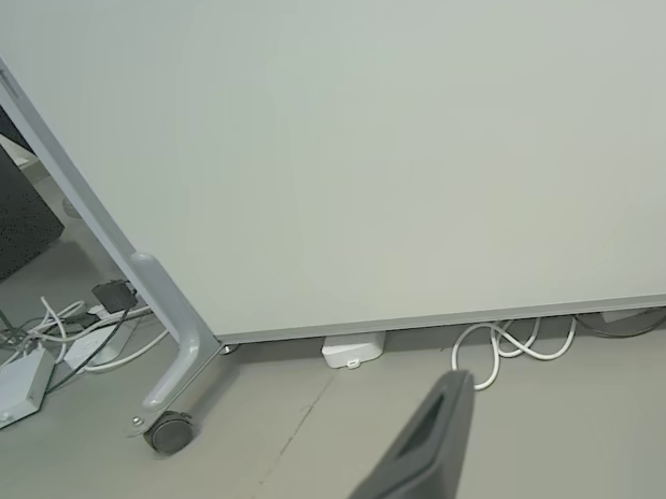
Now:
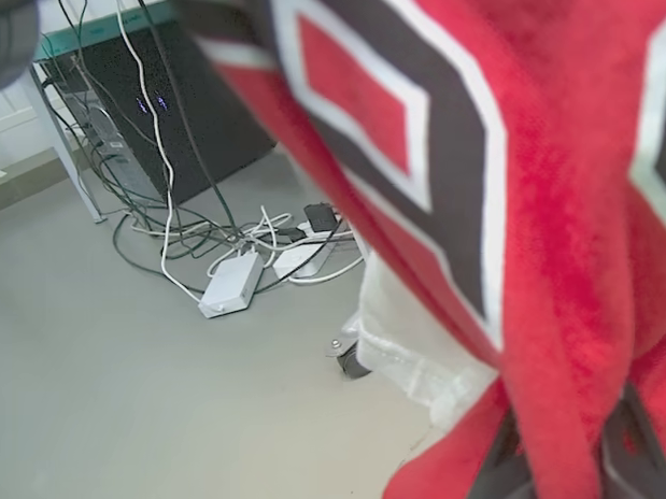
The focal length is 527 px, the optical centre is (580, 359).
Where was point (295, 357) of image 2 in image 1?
[99, 449]
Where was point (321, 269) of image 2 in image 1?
[122, 351]
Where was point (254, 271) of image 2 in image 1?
[42, 369]
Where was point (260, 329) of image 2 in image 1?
[56, 428]
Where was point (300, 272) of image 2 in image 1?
[97, 359]
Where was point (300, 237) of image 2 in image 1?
[93, 321]
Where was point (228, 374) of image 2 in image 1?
[22, 486]
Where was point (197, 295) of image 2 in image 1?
out of view
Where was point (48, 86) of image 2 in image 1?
out of view
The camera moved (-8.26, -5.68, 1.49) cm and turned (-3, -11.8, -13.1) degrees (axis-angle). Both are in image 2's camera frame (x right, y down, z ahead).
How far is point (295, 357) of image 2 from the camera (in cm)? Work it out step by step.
In image 1: (99, 449)
Lens distortion: too large to triangulate
Depth: about 94.6 cm
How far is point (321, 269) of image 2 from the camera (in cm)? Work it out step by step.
In image 1: (122, 351)
Lens distortion: too large to triangulate
Depth: about 117.3 cm
